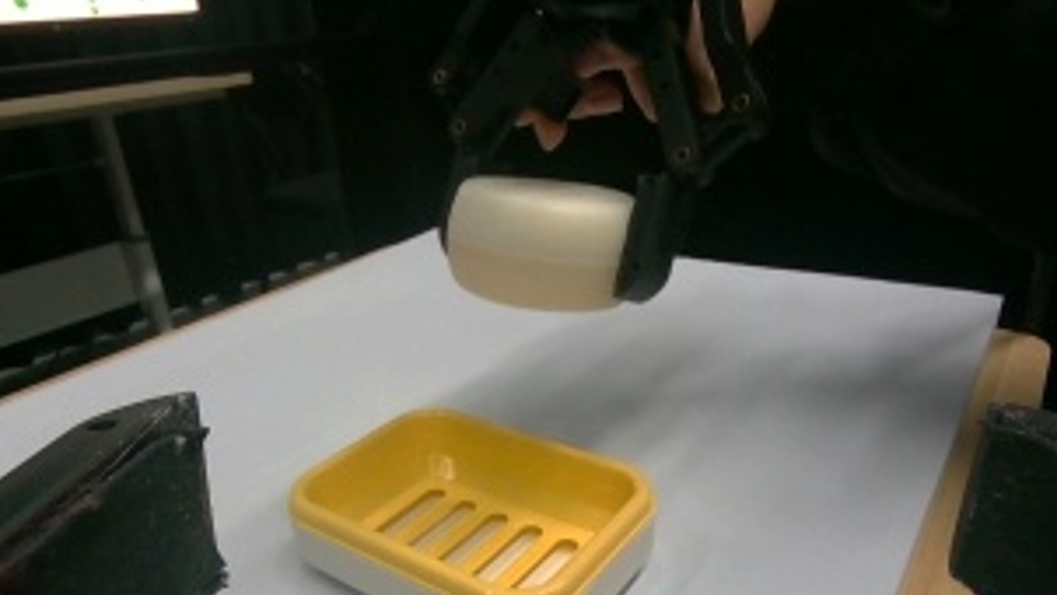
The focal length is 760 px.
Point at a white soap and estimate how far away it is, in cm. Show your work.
Pixel: (533, 239)
Edge pixels: (446, 232), (619, 254)
Apparent span = sqrt((619 - 446)^2 + (254 - 232)^2) = 174 px
Real span: about 5.7 cm
Depth = focal length * real span / apparent span = 760 * 5.7 / 174 = 24.9 cm
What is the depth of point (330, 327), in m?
0.57
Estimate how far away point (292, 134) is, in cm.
253.8
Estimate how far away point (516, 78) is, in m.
0.27
